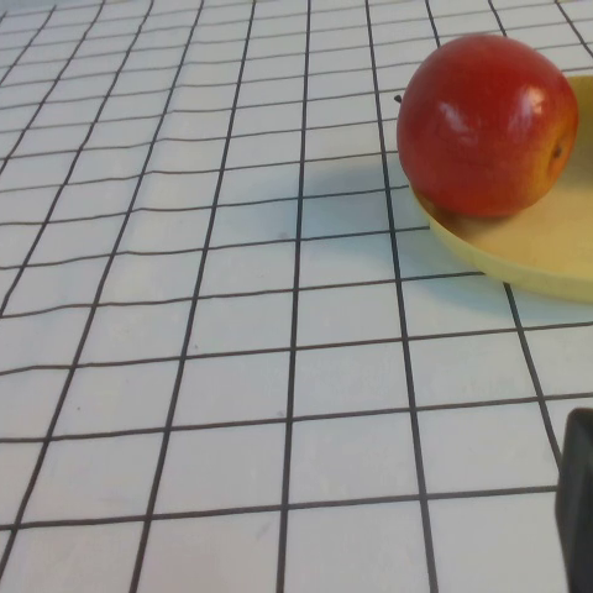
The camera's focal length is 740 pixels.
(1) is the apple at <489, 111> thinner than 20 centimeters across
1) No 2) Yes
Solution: 2
